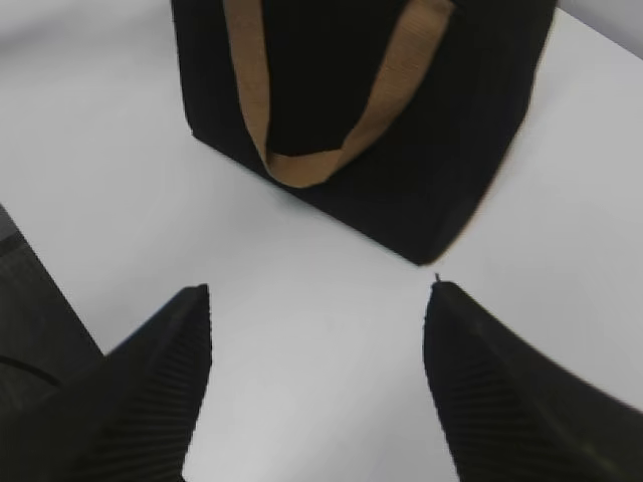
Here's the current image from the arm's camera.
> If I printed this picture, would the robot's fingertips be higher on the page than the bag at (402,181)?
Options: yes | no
no
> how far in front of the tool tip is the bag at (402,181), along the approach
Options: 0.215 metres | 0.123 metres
0.215 metres
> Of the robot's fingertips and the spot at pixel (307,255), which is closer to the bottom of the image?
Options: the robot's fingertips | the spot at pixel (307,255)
the robot's fingertips
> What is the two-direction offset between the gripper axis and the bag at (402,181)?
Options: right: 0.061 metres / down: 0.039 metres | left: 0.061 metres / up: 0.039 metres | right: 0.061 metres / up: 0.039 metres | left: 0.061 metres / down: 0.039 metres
right: 0.061 metres / down: 0.039 metres
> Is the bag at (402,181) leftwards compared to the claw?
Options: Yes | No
No
